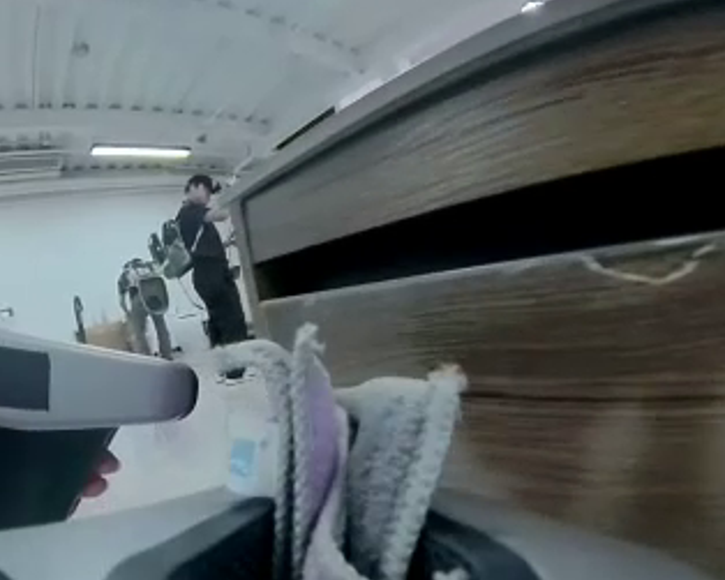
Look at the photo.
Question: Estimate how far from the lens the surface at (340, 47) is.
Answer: 304.9 cm

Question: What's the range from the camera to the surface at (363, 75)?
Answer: 323.9 cm

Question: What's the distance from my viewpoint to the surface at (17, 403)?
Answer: 8.3 cm

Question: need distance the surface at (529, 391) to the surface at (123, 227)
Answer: 491.2 cm

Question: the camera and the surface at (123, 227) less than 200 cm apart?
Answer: No

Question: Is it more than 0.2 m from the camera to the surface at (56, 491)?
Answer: No

